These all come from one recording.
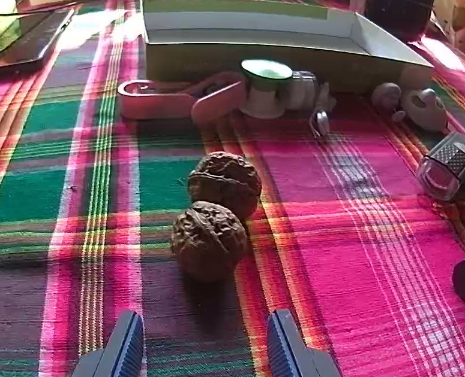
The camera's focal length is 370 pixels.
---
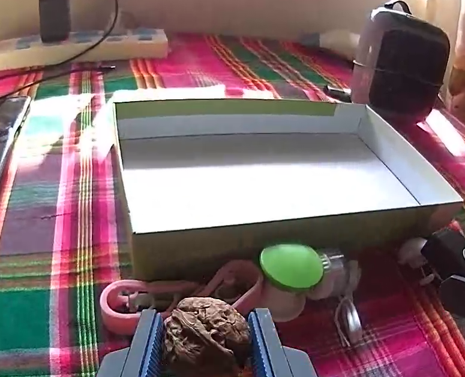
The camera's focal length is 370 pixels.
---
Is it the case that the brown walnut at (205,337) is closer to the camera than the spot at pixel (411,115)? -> Yes.
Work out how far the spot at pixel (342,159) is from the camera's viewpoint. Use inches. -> Around 12.6 inches.
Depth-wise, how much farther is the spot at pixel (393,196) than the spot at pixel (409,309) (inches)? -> Around 3.5 inches.
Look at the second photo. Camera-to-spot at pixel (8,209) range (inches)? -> Around 8.4 inches.
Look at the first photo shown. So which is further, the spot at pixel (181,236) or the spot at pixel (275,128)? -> The spot at pixel (275,128).
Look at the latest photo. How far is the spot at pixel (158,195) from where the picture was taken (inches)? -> Around 9.5 inches.
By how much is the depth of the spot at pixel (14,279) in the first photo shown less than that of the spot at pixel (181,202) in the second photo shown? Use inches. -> 4.4 inches.
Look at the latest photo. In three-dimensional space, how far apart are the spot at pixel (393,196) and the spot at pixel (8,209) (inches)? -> Around 11.5 inches.
